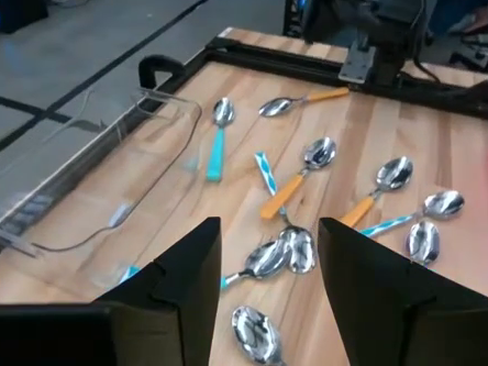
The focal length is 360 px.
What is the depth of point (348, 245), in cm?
8.4
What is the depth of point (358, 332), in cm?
7.9
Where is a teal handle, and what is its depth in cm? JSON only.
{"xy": [215, 163], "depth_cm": 51.9}
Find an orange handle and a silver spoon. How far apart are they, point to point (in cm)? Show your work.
Orange handle: pixel (269, 210), depth ≈ 44.9 cm
Silver spoon: pixel (257, 333), depth ≈ 33.4 cm
Gap in the image plane ≈ 10.6 cm
Depth gap = 44.9 − 33.4 = 11.5 cm
Distance = √(gap in the image plane² + depth gap²) = √(10.6² + 11.5²) = 15.6 cm
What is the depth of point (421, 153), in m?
0.560
